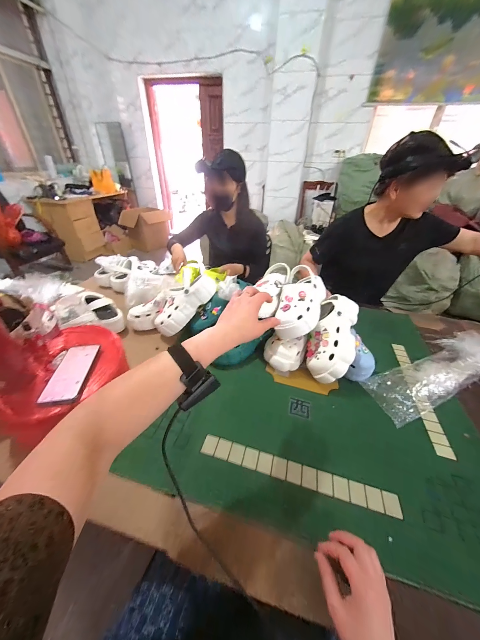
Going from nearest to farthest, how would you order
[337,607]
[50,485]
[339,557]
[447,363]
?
[50,485] < [337,607] < [339,557] < [447,363]

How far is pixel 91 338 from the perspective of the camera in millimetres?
608

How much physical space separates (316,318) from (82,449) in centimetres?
60.5

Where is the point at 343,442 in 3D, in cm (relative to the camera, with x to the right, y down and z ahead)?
(24.6, 28.9, 54.4)

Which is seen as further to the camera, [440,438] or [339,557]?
[440,438]

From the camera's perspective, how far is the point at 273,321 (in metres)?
0.430

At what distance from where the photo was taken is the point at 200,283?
2.499ft

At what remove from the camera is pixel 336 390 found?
26.30 inches

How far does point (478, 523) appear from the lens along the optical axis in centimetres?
42.4

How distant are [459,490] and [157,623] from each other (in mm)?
614

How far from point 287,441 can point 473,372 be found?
63.1 cm

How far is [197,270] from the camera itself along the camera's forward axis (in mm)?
1119

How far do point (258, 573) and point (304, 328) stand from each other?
0.491 m

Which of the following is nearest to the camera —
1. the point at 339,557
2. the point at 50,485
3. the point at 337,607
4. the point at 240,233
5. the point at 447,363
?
the point at 50,485

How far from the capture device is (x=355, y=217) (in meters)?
1.082

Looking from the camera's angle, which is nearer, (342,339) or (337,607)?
(337,607)

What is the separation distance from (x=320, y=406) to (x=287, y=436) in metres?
0.128

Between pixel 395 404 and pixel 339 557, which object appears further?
pixel 395 404

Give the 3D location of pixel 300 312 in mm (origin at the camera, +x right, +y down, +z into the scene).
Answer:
(171, -21, 648)

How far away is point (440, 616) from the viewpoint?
0.361 m

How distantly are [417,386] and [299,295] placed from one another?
0.421 metres

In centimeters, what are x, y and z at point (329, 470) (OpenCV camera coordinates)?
(19.4, 32.6, 49.9)

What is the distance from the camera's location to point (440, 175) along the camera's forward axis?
81.5 cm
